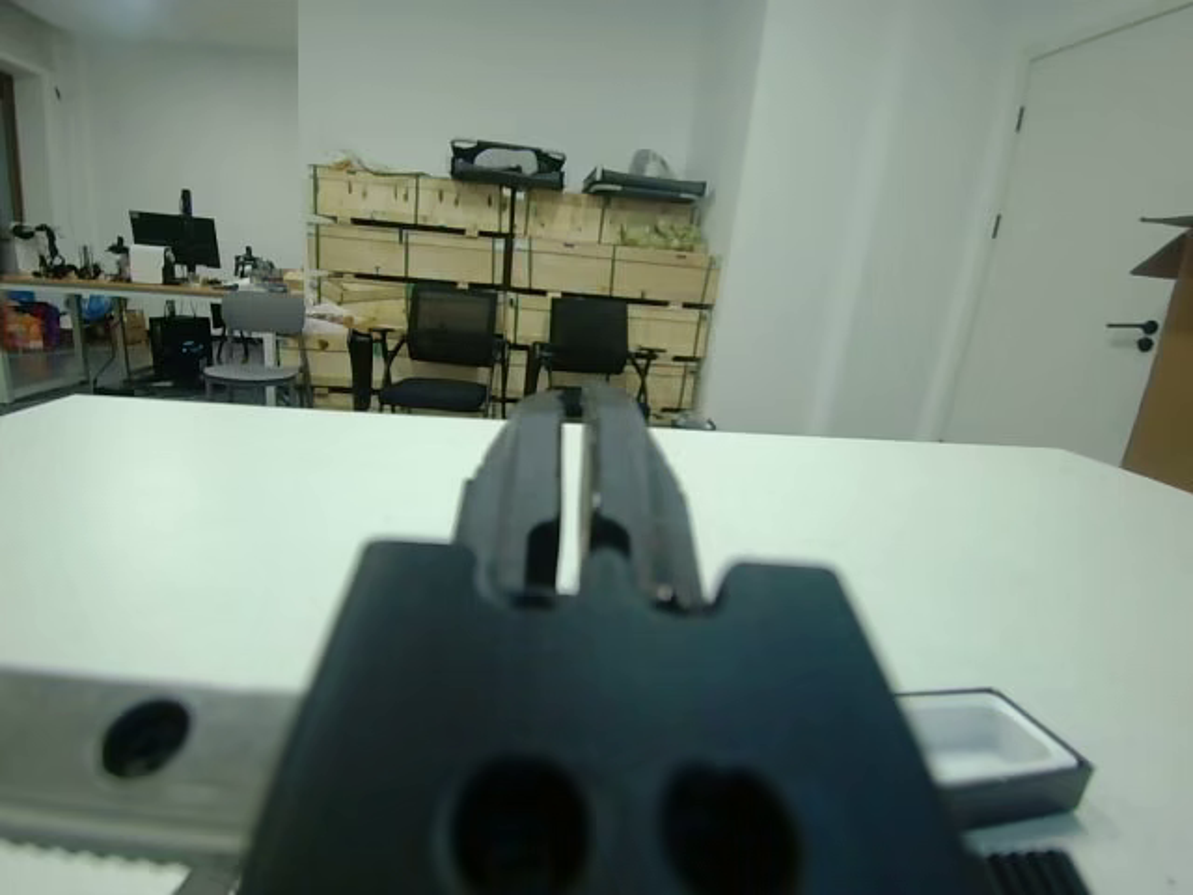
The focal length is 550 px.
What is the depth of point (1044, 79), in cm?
220.7
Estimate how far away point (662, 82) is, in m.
3.19
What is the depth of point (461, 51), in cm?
309.2
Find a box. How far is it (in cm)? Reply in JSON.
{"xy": [987, 746], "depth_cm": 23.0}
